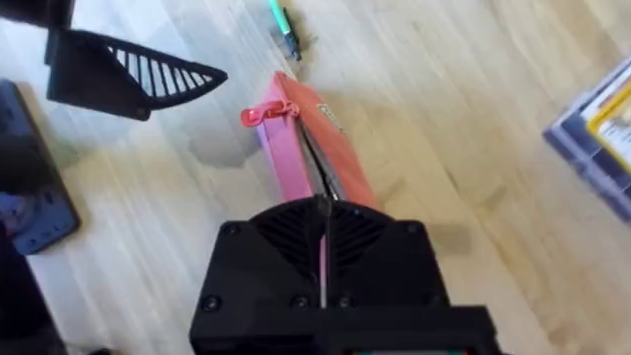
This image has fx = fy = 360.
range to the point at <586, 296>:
0.373 m.
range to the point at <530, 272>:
0.378 m.
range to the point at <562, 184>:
0.384 m.
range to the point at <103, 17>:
0.435 m.
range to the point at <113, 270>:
0.403 m.
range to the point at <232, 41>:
0.422 m.
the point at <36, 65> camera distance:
0.434 m.
